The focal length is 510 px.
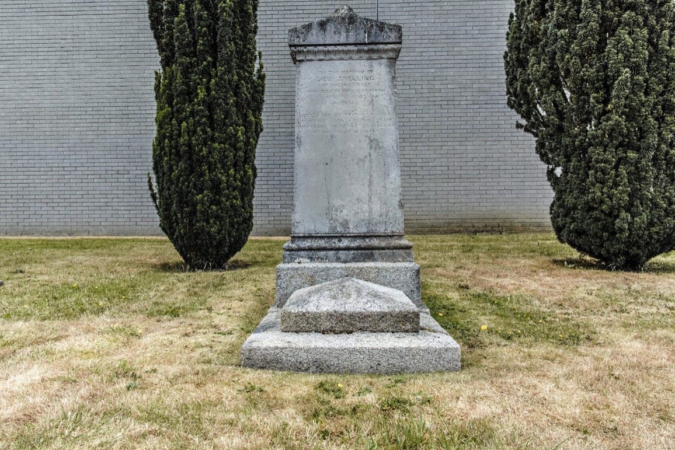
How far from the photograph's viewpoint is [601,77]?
5.95m

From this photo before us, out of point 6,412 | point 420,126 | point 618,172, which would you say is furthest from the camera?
point 420,126

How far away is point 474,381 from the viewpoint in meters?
2.51

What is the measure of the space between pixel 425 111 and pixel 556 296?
656 cm

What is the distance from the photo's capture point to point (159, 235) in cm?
1078

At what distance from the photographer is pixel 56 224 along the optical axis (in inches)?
422

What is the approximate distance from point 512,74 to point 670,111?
2.16m

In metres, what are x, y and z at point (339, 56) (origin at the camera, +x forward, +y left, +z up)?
(4.07, -0.02, 1.35)

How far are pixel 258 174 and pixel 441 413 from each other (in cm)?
897

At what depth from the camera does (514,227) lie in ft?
34.6

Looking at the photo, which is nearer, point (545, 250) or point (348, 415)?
point (348, 415)

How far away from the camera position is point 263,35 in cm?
1071

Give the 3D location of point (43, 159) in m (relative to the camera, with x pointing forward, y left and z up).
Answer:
(10.69, 6.22, 1.38)

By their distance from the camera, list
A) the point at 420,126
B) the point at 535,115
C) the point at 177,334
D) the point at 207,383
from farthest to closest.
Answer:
the point at 420,126 → the point at 535,115 → the point at 177,334 → the point at 207,383

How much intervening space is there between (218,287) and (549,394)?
359 cm

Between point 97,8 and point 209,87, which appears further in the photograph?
point 97,8

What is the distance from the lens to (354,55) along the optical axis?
406 cm

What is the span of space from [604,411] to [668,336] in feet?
5.38

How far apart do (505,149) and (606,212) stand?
4785 mm

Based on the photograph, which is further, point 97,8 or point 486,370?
point 97,8

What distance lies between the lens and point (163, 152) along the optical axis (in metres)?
6.21

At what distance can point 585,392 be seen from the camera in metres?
2.35

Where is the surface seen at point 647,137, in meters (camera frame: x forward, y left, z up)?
(5.71, -3.46, 0.98)
